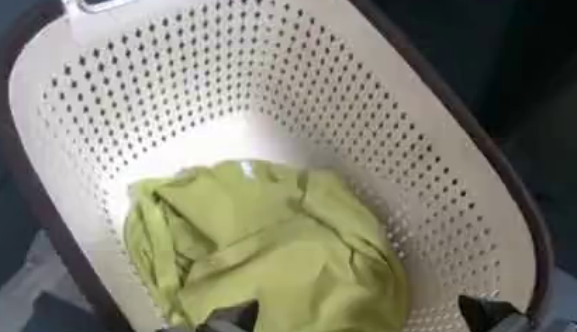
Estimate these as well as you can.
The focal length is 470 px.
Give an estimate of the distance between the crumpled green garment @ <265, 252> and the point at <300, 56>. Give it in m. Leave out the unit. 0.20
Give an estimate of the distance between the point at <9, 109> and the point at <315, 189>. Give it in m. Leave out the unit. 0.28
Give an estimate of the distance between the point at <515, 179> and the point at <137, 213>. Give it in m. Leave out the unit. 0.37
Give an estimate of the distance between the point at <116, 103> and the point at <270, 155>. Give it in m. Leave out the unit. 0.17
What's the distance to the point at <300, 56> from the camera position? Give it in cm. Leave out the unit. 48
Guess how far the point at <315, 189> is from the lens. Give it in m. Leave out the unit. 0.50
